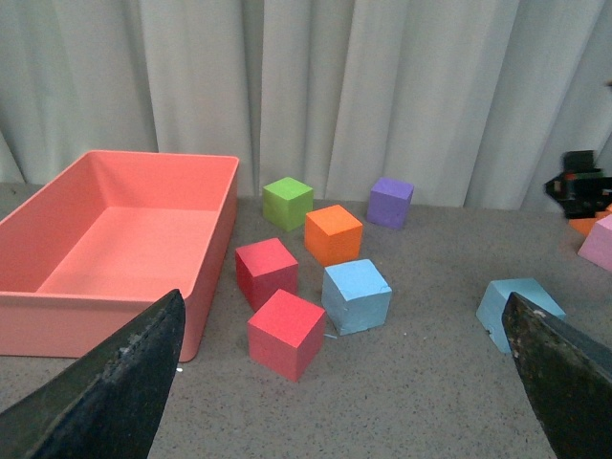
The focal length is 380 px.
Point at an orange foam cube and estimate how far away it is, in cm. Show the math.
Position in the image: (332, 231)
Endpoints: (305, 242), (362, 228)
Size in pixels = sqrt((362 - 305)^2 + (242 - 228)^2) = 59 px
Actual size: about 8.9 cm
Distance = focal length * actual size / size in pixels = 380 * 8.9 / 59 = 57.3 cm
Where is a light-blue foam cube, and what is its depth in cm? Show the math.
Position in the image: (356, 300)
Endpoints: (349, 262), (364, 329)
Size in pixels = sqrt((364 - 349)^2 + (329 - 262)^2) = 69 px
Actual size: about 8.2 cm
Distance = focal length * actual size / size in pixels = 380 * 8.2 / 69 = 45.2 cm
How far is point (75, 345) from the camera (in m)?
0.388
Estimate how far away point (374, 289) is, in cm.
43.6
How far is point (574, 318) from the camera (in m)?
0.502
